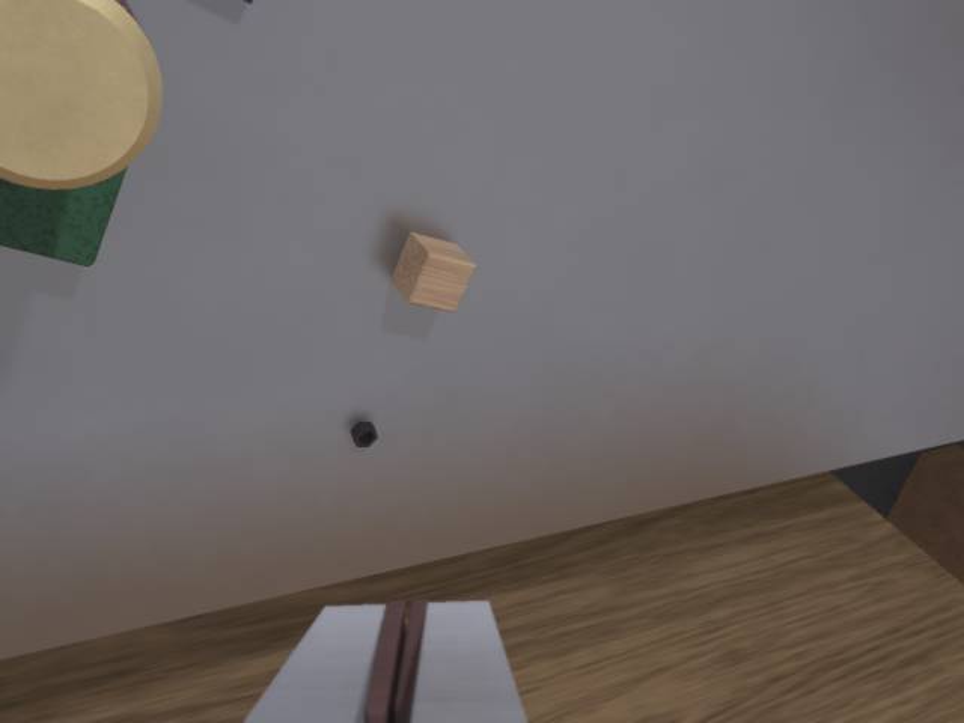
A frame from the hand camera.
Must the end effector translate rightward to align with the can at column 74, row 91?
no
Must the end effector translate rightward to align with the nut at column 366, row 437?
no
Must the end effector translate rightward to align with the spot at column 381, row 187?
no
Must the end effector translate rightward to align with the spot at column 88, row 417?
no
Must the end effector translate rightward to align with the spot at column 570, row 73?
yes
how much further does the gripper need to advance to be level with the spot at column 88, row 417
Approx. 11.5 inches.
